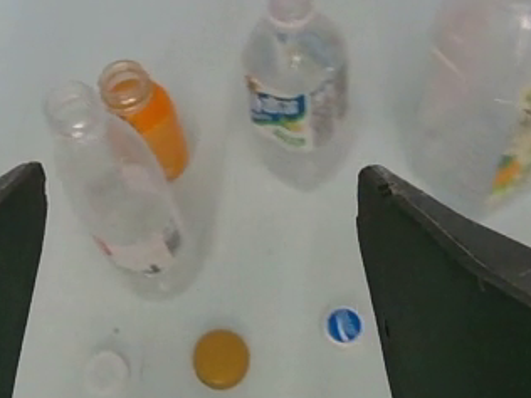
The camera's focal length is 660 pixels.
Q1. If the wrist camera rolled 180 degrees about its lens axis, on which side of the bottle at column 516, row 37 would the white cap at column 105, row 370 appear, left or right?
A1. right

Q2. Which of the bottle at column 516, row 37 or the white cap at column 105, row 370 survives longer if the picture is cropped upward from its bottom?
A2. the bottle

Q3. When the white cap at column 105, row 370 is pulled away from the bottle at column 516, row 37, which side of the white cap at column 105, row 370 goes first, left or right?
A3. left

